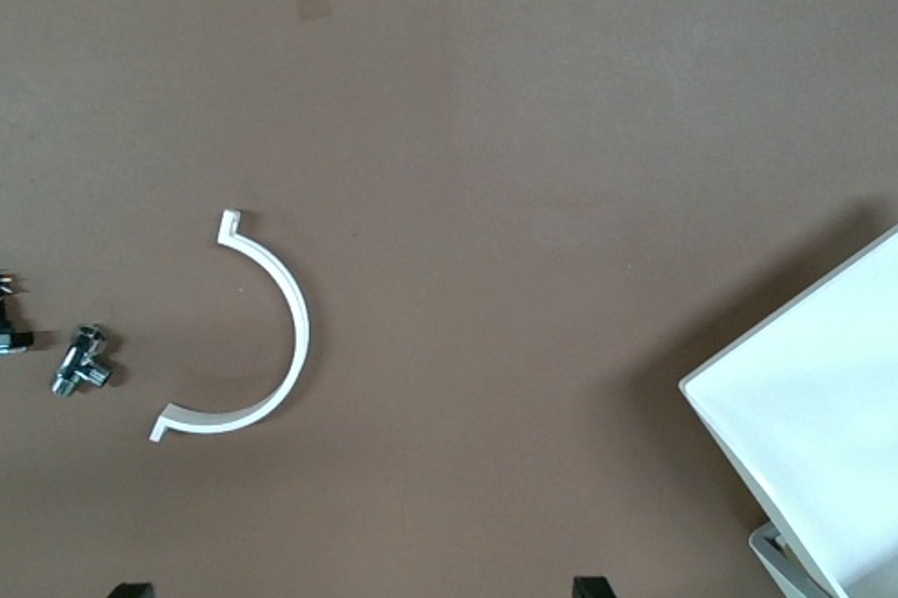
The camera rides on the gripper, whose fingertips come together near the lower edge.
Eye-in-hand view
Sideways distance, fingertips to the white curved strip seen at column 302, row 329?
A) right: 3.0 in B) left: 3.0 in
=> B) left: 3.0 in
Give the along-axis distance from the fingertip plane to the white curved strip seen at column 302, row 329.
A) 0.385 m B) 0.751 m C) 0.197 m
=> A) 0.385 m
